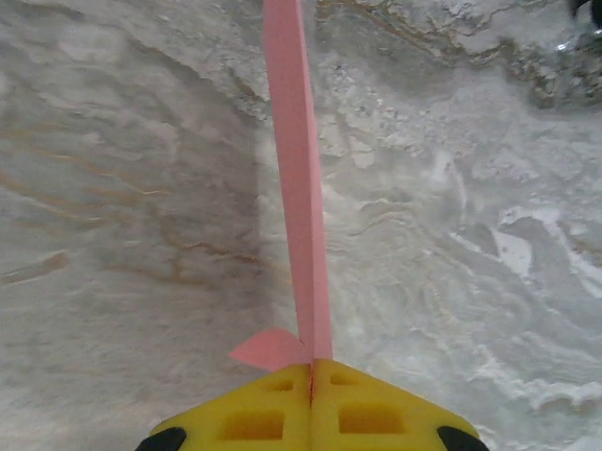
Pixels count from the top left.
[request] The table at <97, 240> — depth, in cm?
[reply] 16.7
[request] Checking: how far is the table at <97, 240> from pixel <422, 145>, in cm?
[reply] 16.0
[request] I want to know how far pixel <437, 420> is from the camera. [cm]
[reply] 6.4
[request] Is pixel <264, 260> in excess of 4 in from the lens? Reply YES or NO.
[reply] YES.
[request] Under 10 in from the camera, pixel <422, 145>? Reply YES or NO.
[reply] YES.
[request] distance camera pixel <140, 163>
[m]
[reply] 0.171
